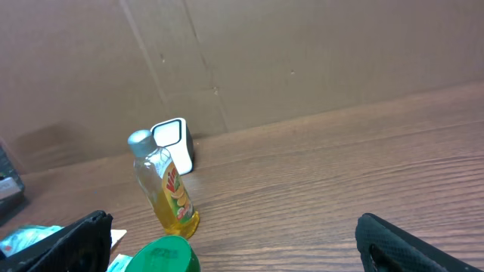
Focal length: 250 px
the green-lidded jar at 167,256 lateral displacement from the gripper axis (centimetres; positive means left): 6.8
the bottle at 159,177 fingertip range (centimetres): 24.4
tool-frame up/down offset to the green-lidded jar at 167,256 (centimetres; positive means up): -12.6
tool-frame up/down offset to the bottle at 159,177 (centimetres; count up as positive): -11.0
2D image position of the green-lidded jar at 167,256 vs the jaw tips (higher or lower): lower
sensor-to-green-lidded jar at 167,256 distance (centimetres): 22.6
